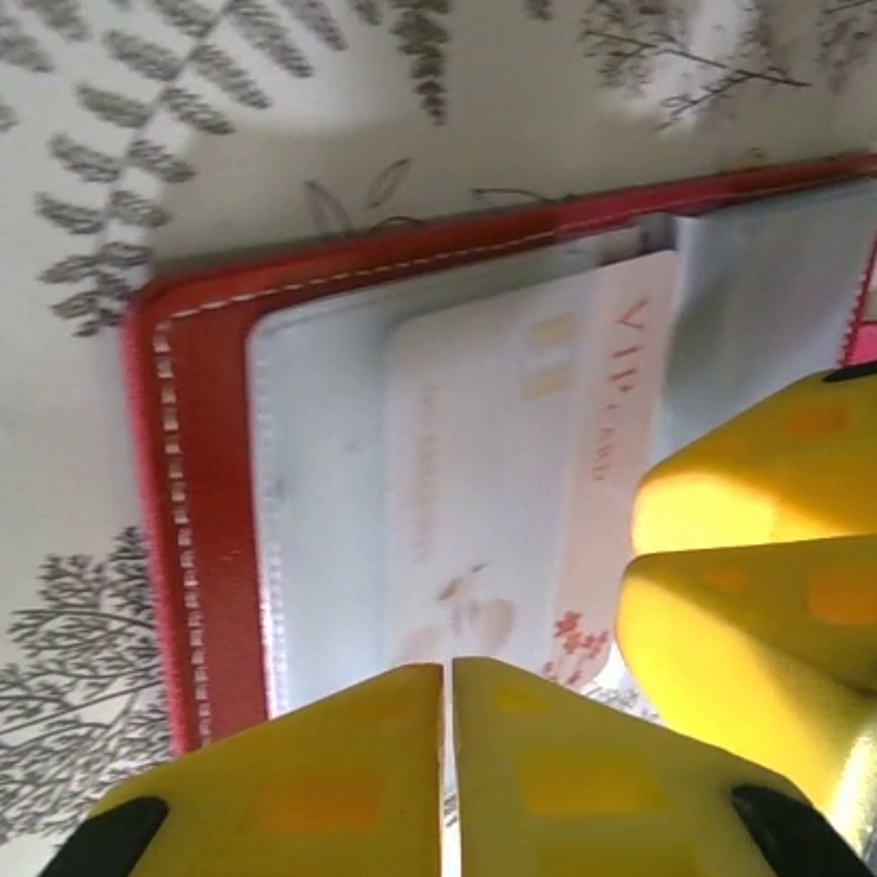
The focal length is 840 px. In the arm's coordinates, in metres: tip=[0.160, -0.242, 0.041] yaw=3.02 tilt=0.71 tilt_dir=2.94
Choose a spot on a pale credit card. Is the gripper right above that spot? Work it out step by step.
Pale credit card: pixel (519, 410)
Going straight down, the gripper lands at: (340, 601)
Offset right in the image ≈ 0.031 m
Offset up in the image ≈ 0.017 m
Image right, in the arm's axes = (cos(yaw), sin(yaw)) = (cos(3.02), sin(3.02)) = (-0.993, 0.121)
Image up, in the arm's axes = (-sin(yaw), cos(yaw)) = (-0.121, -0.993)
Move = offset right × image right + offset up × image up = 0.031 × (-0.993, 0.121) + 0.017 × (-0.121, -0.993) = (-0.033, -0.013) m
New position = tip + move = (0.160, -0.242) + (-0.033, -0.013) = (0.127, -0.255) m
Length of the move = √((-0.033)² + (-0.013)²) = 0.035 m
Lined up (within 0.02 m)? 0.035 ≥ 0.02, so no
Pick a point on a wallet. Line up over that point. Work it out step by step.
Wallet: pixel (305, 496)
Going straight down, the gripper lands at: (340, 601)
Offset right in the image ≈ -0.003 m
Offset up in the image ≈ 0.018 m
Image right, in the arm's axes = (cos(yaw), sin(yaw)) = (cos(3.02), sin(3.02)) = (-0.993, 0.121)
Image up, in the arm's axes = (-sin(yaw), cos(yaw)) = (-0.121, -0.993)
Move = offset right × image right + offset up × image up = -0.003 × (-0.993, 0.121) + 0.018 × (-0.121, -0.993) = (0.001, -0.018) m
New position = tip + move = (0.160, -0.242) + (0.001, -0.018) = (0.161, -0.260) m
Length of the move = √(0.001² + (-0.018)²) = 0.018 m
Lined up before the move (within 0.02 m)? 0.018 < 0.02, so yes
